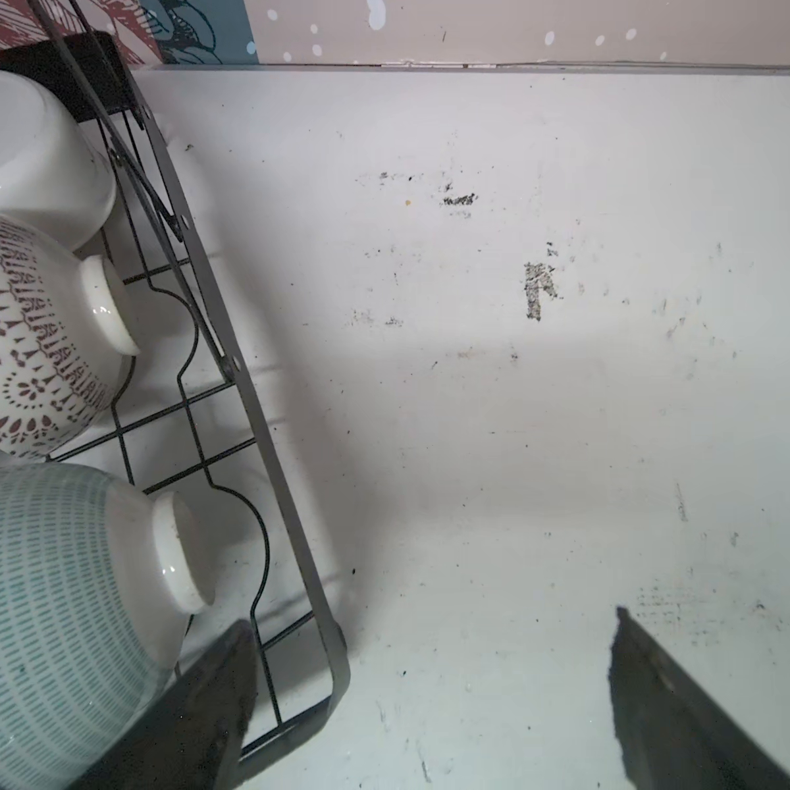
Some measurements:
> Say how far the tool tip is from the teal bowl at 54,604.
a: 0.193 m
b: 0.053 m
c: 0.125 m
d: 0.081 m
c
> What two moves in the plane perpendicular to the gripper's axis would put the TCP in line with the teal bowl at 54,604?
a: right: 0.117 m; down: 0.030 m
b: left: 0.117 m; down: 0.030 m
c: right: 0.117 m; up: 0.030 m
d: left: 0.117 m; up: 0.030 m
b
